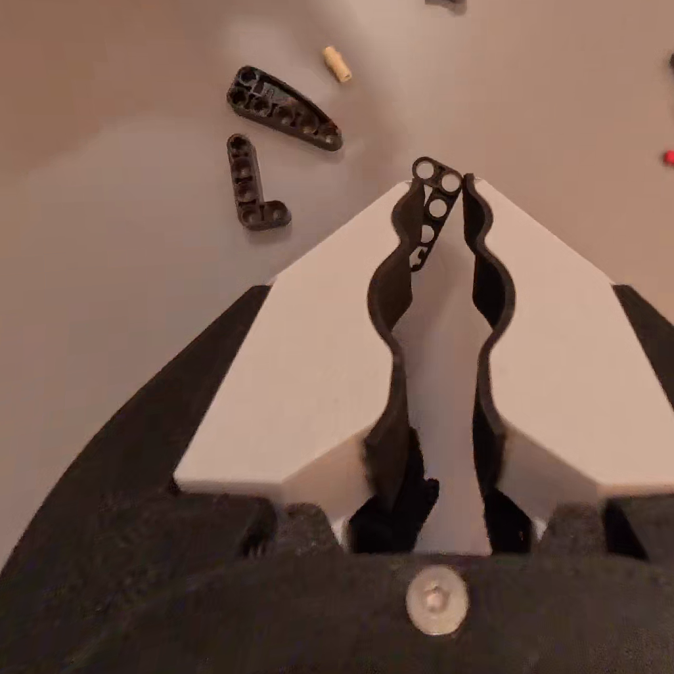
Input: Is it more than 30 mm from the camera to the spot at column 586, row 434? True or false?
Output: true
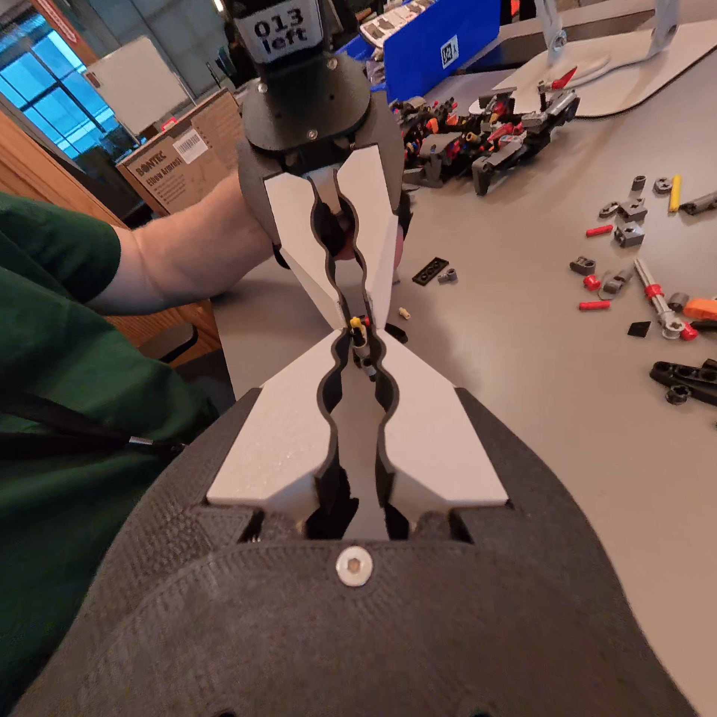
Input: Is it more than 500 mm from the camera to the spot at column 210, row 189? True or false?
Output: true
